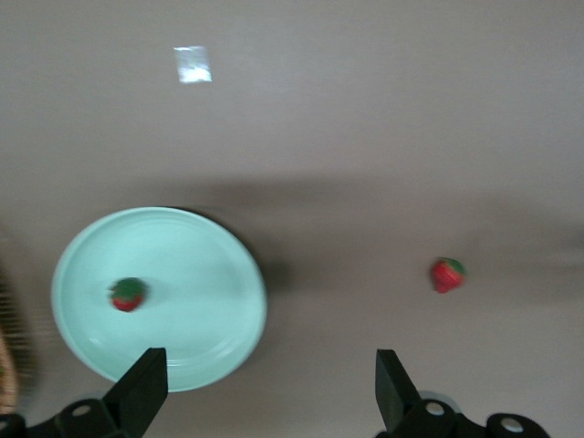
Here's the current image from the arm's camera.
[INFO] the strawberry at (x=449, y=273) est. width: 3.5 cm.
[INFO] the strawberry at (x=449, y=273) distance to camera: 36.9 cm.
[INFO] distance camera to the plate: 37.0 cm.
